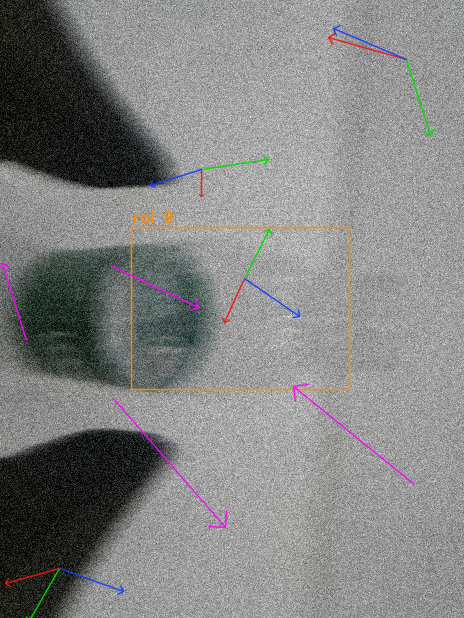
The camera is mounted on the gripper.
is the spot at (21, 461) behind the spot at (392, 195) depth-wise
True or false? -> False
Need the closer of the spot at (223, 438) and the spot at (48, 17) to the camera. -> The spot at (48, 17)
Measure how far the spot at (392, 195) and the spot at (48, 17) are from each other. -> About 44.9 cm
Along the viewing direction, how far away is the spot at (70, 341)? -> About 17.8 cm
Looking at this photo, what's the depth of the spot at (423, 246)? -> About 44.8 cm
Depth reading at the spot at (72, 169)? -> About 10.6 cm
